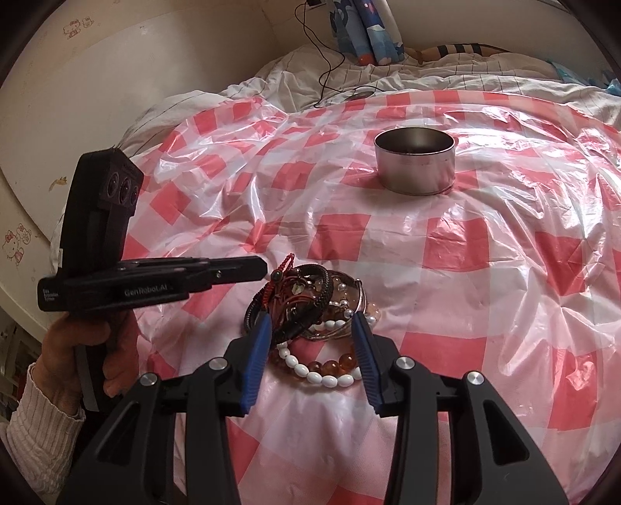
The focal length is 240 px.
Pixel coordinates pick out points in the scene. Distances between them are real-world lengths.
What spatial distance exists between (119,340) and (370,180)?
1.004ft

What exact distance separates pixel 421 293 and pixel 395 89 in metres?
0.671

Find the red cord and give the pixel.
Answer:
(282, 268)

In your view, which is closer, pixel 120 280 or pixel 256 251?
pixel 120 280

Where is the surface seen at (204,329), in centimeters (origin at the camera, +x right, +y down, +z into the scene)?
(-9.7, 6.2, 19.6)

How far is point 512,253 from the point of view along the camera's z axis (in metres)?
0.135

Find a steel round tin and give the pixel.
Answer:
(414,166)

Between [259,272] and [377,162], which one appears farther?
[377,162]

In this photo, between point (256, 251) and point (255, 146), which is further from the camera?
point (255, 146)

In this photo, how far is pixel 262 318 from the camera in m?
0.115

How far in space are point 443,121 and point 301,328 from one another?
0.397m

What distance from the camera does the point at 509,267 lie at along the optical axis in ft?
0.425

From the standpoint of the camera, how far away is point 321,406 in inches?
5.09

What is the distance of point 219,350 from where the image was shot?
17.7cm

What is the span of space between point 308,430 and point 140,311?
25.6cm

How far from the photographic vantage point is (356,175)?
288 mm

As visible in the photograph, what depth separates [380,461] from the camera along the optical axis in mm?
91

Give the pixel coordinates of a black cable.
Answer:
[330,65]

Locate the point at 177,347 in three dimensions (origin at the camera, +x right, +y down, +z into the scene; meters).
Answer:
(-0.126, 0.081, 0.190)

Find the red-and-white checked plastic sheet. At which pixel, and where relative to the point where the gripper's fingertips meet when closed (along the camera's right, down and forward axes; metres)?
(484, 241), offset (0.138, -0.052, 0.026)

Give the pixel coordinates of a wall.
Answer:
(116,78)

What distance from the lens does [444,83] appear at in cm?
45.4
